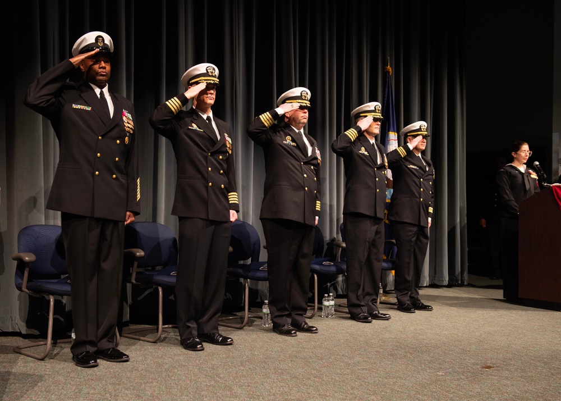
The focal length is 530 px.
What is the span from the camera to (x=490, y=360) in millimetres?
3037

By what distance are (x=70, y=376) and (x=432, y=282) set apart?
5017 millimetres

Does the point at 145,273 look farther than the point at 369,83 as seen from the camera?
No

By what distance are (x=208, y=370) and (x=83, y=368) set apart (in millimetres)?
649

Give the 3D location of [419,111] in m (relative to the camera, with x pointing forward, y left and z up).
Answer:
(6.68, -1.75, 1.12)

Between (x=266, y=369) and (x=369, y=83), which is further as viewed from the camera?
(x=369, y=83)

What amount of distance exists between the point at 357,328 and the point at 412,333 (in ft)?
1.33

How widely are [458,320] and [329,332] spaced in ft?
4.06

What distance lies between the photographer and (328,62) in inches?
228

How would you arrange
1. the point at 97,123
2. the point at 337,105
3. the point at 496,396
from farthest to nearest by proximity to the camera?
1. the point at 337,105
2. the point at 97,123
3. the point at 496,396

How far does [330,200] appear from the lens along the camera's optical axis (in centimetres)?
568

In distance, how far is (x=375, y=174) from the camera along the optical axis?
14.2 feet

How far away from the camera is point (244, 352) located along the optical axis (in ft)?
10.3

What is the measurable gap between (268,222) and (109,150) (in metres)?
1.31

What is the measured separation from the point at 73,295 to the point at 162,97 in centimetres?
215

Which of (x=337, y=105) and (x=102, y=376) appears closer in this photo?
(x=102, y=376)

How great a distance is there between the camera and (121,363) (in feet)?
9.34

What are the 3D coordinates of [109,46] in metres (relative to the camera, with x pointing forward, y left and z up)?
(2.87, 0.93, 0.83)

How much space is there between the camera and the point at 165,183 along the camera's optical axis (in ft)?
14.9

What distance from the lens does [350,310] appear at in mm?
4312

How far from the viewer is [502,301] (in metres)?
5.50

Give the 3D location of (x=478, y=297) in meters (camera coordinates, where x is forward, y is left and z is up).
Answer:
(5.75, -2.15, -1.06)

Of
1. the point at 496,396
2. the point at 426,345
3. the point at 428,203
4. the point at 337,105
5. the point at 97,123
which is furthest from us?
the point at 337,105
